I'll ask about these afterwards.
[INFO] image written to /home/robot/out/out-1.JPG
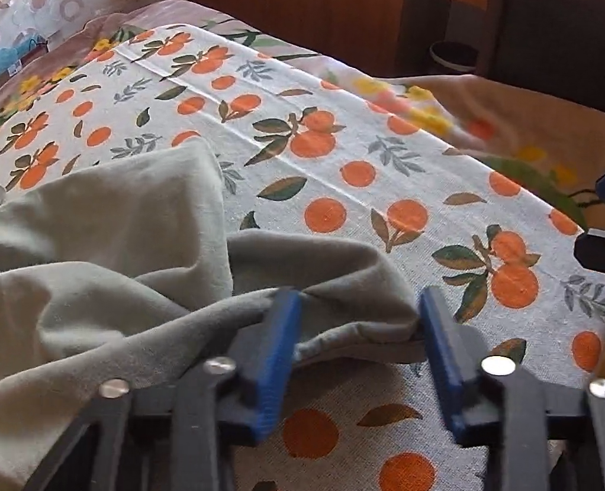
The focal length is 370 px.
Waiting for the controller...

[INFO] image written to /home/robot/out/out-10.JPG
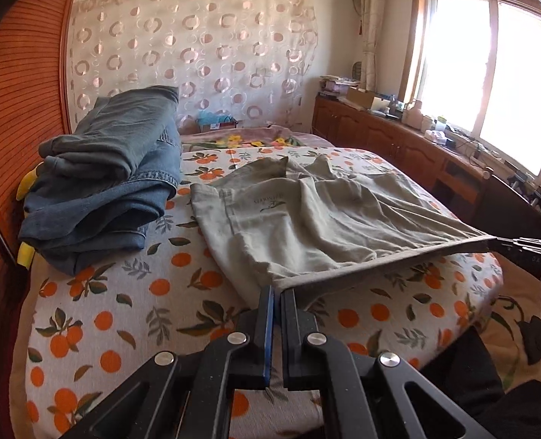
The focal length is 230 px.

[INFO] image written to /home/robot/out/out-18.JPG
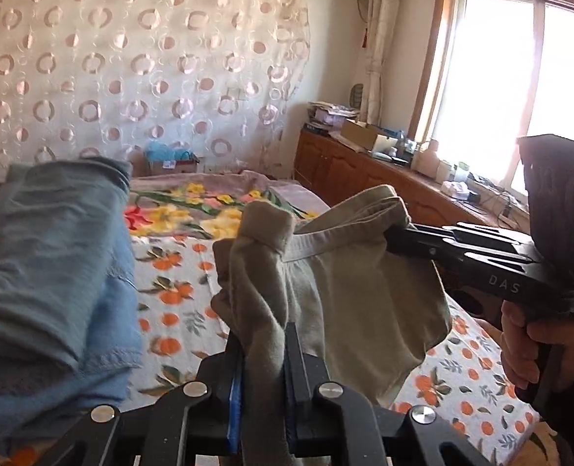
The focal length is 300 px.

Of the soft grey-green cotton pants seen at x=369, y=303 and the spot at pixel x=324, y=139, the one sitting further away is the spot at pixel x=324, y=139.
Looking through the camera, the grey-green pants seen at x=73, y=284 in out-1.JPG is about 0.114 m away.
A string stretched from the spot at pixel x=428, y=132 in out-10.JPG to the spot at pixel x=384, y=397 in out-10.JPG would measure 1.694 m.
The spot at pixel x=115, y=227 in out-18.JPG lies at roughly 0.232 m from the camera.
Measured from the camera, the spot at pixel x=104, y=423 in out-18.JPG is 0.054 m away.
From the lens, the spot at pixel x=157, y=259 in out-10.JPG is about 0.226 m away.
